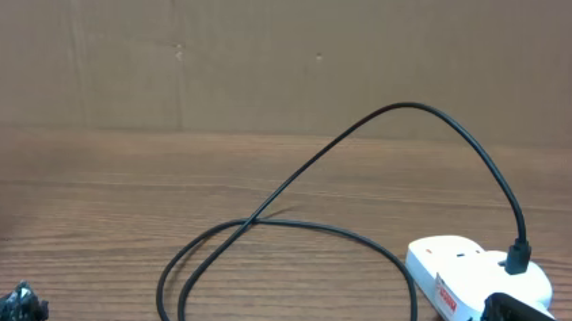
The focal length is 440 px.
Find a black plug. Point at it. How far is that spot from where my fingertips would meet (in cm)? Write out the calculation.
Where the fingertips would meet: pixel (267, 314), depth ≈ 9.5 cm
Black plug: pixel (521, 249), depth ≈ 27.8 cm
Forward = object depth - fingertip depth = 27.8 - 9.5 = 18.3 cm
Right of the fingertips ≈ 16.1 cm
Down from the fingertips ≈ 2.7 cm
Straight-line distance = √(forward² + right² + down²) = √(18.3² + 16.1² + 2.7²) = 24.5 cm
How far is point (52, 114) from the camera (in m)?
0.654
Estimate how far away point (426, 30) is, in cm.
55.9
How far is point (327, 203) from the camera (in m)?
0.469
